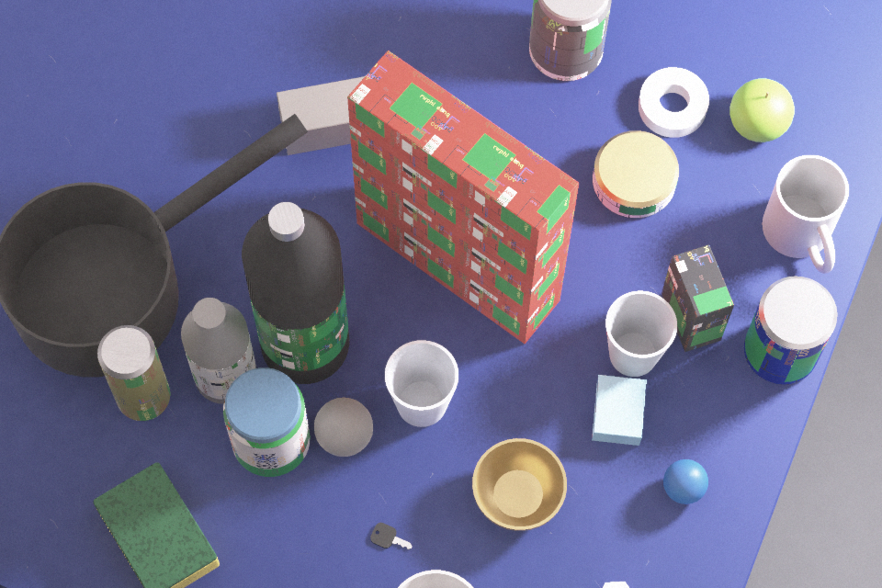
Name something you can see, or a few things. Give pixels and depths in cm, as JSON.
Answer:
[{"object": "key", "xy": [387, 537], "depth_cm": 204.1}, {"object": "can", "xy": [790, 330], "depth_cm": 200.5}]

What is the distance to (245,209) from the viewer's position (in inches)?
85.29

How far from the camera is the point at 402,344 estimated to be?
2.115 metres

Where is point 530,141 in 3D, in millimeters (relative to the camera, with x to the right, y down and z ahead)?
(92, -156, 2195)

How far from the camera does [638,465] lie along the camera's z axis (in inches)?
81.55

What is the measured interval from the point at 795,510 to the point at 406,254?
104.8 centimetres

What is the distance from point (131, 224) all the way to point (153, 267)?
0.048 metres

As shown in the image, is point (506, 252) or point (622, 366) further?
point (622, 366)

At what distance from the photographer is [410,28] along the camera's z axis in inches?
88.26

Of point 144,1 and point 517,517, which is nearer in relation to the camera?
point 517,517

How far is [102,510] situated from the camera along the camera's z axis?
2017mm

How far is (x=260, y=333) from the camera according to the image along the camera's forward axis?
2.024 meters

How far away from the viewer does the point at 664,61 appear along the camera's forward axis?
2230 millimetres

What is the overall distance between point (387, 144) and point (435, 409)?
0.262 m

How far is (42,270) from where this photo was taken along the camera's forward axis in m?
2.136

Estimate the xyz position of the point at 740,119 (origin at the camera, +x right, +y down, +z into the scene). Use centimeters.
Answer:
(30.3, -17.6, 215.8)

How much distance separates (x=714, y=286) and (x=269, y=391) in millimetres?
433

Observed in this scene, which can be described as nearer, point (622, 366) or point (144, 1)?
point (622, 366)
